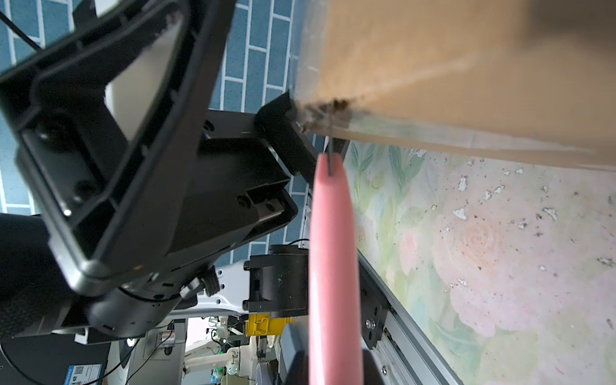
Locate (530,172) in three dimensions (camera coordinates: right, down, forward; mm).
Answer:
(154, -13, 194)

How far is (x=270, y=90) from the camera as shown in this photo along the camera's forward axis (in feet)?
2.112

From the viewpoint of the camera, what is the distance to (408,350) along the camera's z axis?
1.026 feet

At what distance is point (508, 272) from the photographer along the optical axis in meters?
0.206

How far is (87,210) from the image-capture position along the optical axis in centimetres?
8.1

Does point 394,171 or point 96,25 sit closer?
point 96,25

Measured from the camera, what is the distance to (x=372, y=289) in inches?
14.78

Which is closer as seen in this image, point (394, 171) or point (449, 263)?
point (449, 263)

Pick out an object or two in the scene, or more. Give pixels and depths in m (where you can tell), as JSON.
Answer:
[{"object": "box", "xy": [494, 35]}, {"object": "pink knife", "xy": [332, 277], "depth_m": 0.067}]

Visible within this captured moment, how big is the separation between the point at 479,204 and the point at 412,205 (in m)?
0.090

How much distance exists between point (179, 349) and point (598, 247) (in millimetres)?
1081

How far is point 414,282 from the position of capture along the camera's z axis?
1.018 feet

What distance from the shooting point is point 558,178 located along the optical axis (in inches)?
6.95

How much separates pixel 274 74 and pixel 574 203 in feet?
1.879

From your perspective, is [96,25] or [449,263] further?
[449,263]

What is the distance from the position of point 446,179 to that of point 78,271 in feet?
0.896

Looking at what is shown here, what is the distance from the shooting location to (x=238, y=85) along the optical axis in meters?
0.625

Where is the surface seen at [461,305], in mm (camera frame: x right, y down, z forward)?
(134, 91, 246)
